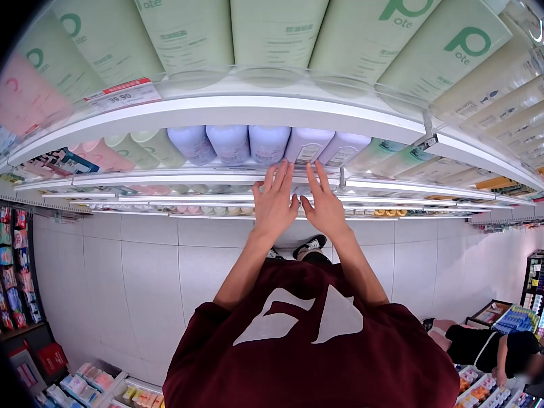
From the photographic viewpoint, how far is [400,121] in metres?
0.191

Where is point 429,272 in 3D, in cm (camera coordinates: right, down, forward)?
(153.0, 67.0, 152.4)

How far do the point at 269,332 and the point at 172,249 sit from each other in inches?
56.88

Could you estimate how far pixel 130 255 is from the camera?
1.395m

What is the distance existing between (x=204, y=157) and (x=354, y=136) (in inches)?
12.58

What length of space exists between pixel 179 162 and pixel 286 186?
0.944 feet

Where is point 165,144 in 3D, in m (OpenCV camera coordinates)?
(-0.228, -0.125, 0.386)

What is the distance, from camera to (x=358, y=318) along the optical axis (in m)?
0.248

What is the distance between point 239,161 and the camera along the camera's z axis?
0.463m

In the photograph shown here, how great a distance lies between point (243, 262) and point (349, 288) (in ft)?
0.771

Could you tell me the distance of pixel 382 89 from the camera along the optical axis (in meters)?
0.188

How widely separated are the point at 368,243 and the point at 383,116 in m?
1.686

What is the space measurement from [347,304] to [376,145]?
0.966ft

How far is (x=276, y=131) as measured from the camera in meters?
0.344

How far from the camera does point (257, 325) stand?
27.8 cm

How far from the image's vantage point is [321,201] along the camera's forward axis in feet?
1.439

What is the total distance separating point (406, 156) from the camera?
366 mm

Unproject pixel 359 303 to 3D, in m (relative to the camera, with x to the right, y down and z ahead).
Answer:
(0.168, 0.196, 0.349)
